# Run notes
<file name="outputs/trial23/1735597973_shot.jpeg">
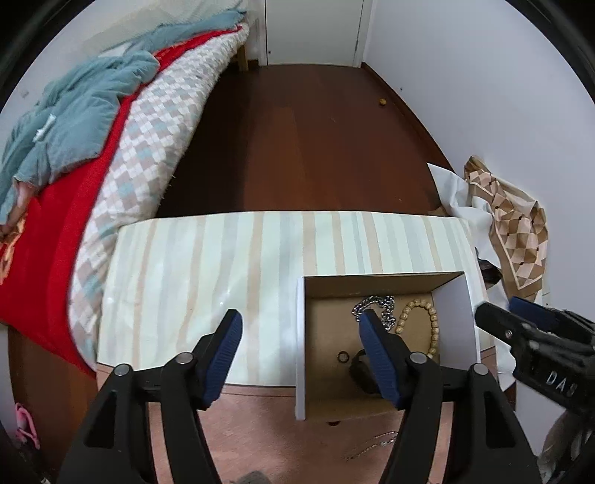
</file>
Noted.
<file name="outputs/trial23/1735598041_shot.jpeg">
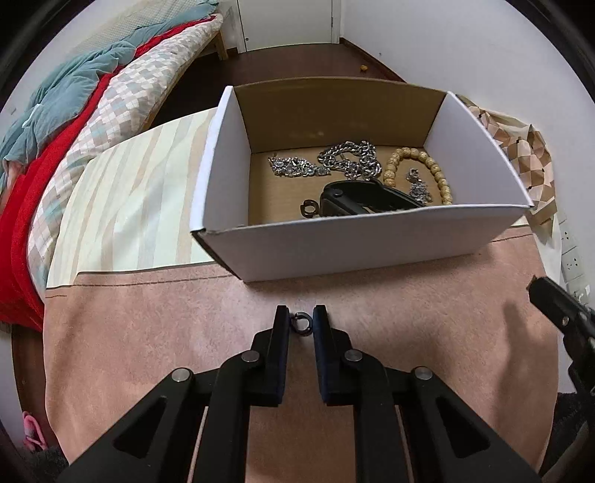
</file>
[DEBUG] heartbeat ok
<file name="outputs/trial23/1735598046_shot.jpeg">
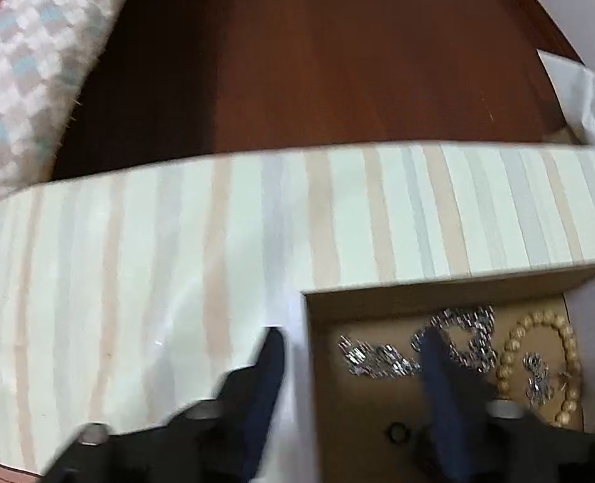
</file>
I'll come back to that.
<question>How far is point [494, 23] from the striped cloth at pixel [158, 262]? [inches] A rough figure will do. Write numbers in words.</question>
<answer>forty-seven inches</answer>
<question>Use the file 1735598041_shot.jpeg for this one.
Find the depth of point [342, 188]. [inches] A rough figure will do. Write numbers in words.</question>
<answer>six inches</answer>
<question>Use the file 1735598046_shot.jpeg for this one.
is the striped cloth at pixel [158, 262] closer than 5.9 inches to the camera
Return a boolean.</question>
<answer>false</answer>
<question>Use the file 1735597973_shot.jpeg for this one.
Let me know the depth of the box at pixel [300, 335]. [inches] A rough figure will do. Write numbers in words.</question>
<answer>seven inches</answer>
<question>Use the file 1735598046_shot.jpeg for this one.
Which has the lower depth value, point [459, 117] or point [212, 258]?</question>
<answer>point [212, 258]</answer>
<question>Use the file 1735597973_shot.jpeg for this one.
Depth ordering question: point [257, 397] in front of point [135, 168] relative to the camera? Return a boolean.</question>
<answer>true</answer>
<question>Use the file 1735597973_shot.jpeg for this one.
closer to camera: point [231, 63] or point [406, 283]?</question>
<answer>point [406, 283]</answer>
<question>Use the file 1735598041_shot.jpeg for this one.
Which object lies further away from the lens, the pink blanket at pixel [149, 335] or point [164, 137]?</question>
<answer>point [164, 137]</answer>
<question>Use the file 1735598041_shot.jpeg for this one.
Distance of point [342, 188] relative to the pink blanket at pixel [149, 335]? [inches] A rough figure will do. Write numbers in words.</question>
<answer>seven inches</answer>
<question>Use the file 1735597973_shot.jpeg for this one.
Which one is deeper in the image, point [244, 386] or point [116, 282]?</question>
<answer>point [116, 282]</answer>
